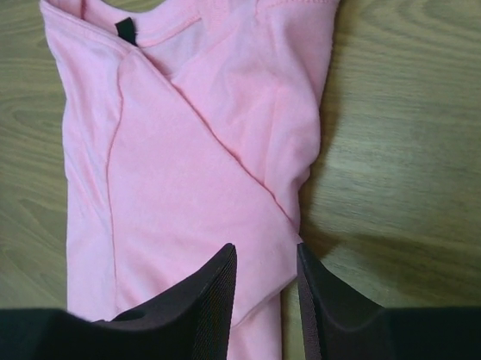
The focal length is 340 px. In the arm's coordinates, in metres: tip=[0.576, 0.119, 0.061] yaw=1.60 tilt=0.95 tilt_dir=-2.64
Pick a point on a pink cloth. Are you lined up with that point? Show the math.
Pink cloth: at (192, 125)
Where the gripper would land if lowered straight down: (294, 242)
Gap right in the picture ≈ -0.068 m
Gap up in the picture ≈ 0.065 m
Picture right, in the arm's axes = (cos(yaw), sin(yaw)) = (cos(1.60), sin(1.60)) = (-0.029, 1.000)
Picture up, in the arm's axes = (-sin(yaw), cos(yaw)) = (-1.000, -0.029)
Move = gap right × picture right + gap up × picture up = -0.068 × (-0.029, 1.000) + 0.065 × (-1.000, -0.029) = (-0.063, -0.070) m
New position = tip + move = (0.576, 0.119) + (-0.063, -0.070) = (0.513, 0.049) m
Distance to move = √((-0.063)² + (-0.070)²) = 0.094 m
Lined up (within 0.02 m)? 0.094 ≥ 0.02, so no
